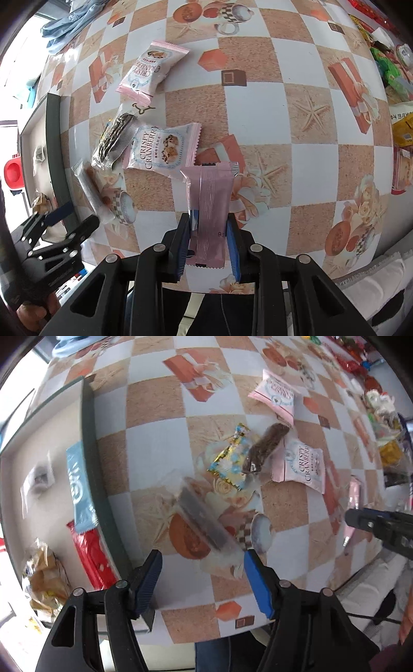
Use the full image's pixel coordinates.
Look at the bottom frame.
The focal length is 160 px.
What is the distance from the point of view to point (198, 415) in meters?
0.138

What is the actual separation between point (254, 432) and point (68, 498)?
0.684ft

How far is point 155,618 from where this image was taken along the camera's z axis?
0.482 feet

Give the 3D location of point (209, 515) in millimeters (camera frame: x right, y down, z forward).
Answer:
(4, 1, 146)

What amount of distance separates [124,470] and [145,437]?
0.121 feet

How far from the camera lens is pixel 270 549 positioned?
0.156m

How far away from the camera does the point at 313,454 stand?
0.148m

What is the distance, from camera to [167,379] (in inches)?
5.08

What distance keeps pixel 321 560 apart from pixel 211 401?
0.237 m

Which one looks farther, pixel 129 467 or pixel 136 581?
pixel 129 467

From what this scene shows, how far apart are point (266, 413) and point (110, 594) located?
20.9cm

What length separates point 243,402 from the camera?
14.1cm

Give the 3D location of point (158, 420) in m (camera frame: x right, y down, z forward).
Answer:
(-0.045, -0.092, 0.134)

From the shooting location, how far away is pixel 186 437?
13.8cm

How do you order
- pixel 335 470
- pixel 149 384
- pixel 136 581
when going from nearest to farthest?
pixel 136 581 → pixel 149 384 → pixel 335 470

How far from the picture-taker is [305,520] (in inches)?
6.28

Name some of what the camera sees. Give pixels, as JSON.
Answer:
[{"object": "tray", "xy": [89, 439]}, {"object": "clear-wrapped bar", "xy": [204, 522]}]

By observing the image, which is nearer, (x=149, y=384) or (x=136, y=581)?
(x=136, y=581)
